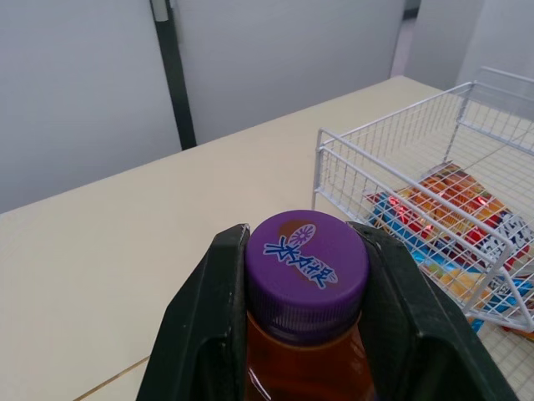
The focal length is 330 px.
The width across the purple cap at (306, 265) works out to 27 millimetres.
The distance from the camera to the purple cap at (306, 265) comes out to 75 millimetres.
